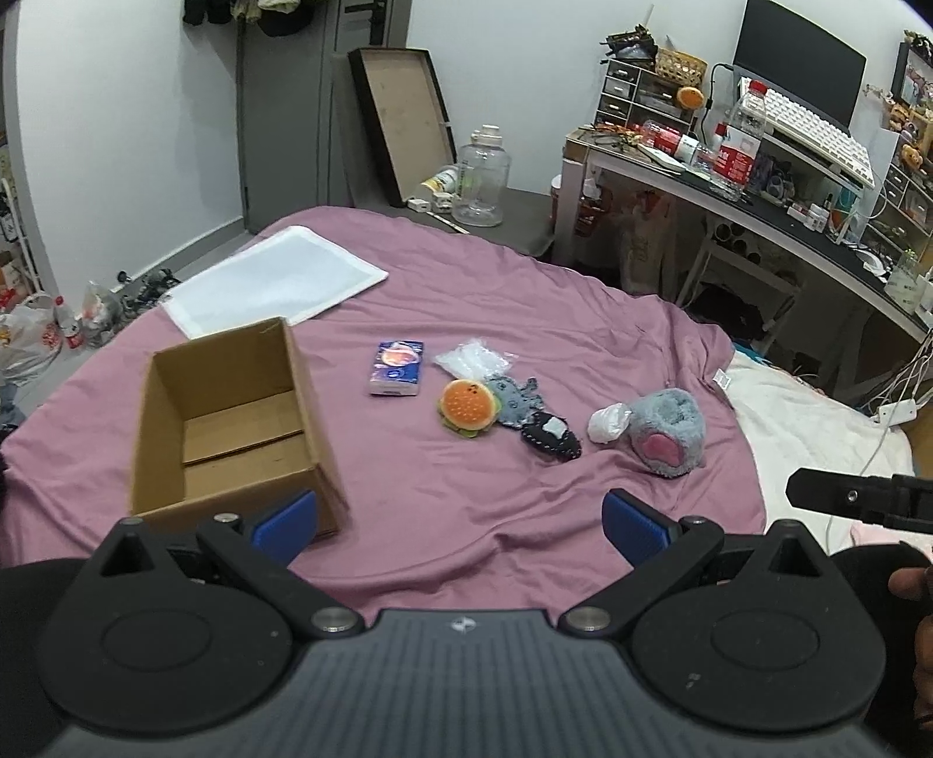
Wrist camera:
Input: From this vantage point, how far off is the box at (234, 374)? In inches, please.
Output: 15.8
Input: How wide is the centre-frame burger plush at (468, 406), so I know how far to open the claw? In inches, please.
Output: 2.3
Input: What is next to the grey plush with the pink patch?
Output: A crumpled white item.
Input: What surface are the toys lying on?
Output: They are lying on a pinkish-purple cloth.
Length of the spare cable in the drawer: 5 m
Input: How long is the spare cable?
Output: The spare cable is 5 m long.
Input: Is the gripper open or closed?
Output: It is open.
